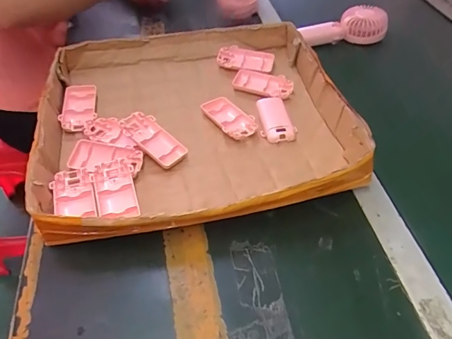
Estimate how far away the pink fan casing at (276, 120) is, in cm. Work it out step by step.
Edge pixels: (272, 97), (280, 141)
True size ≈ 6.8 cm
Apparent size = √((280 - 272)² + (141 - 97)²) = 45 px
Focal length ≈ 390 px
Distance = focal length × true size / apparent size = 390 × 6.8 / 45 = 58.9 cm
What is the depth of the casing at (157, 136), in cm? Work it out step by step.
Edge pixels: (129, 115), (178, 162)
True size ≈ 9.1 cm
Apparent size = √((178 - 129)² + (162 - 115)²) = 68 px
Distance = focal length × true size / apparent size = 390 × 9.1 / 68 = 52.2 cm
